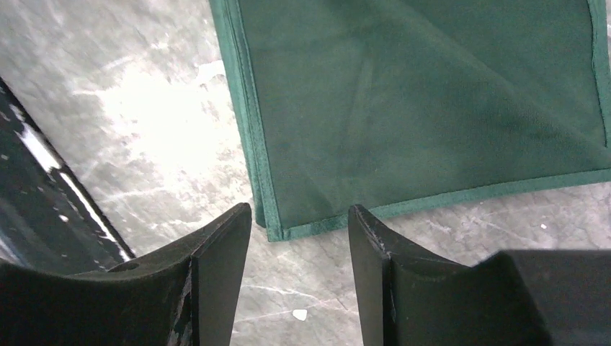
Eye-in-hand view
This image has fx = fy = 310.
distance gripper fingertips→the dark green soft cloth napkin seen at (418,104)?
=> 111 mm
